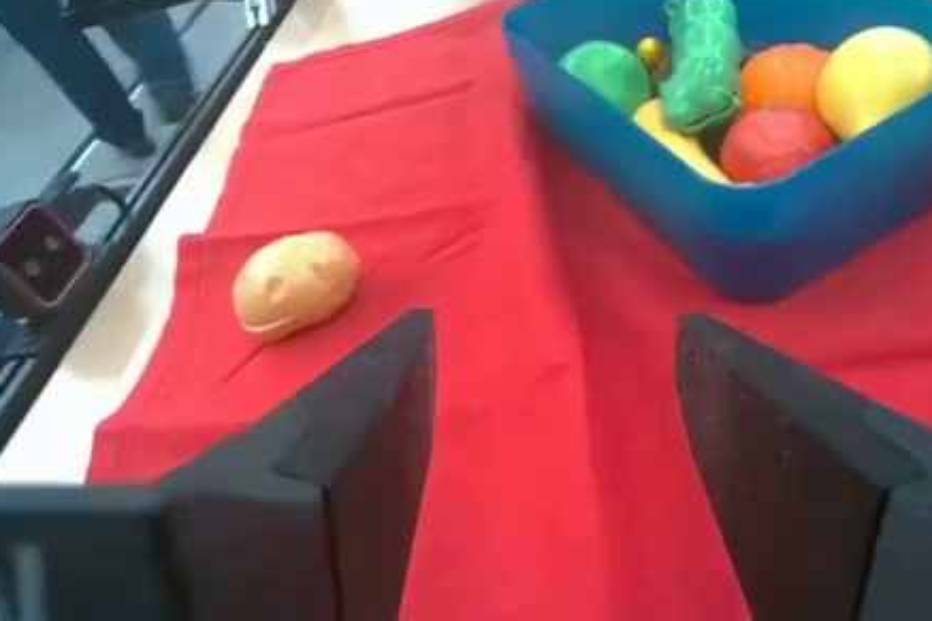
left-right and up-down from the gripper's centerline to the yellow lemon seen at (881, 69): right by 0.13m and up by 0.02m
axial distance tip to the blue tupperware seen at (764, 235): 0.12m
the tan potato seen at (299, 276) offset from gripper (L/R): left by 0.10m
remaining stroke from the fingertips to the tan potato seen at (299, 276): 0.18m
the yellow lemon seen at (881, 69) forward distance from tips along the gripper's pointing direction: 0.16m
TCP lateral offset to the blue tupperware seen at (764, 235): right by 0.08m
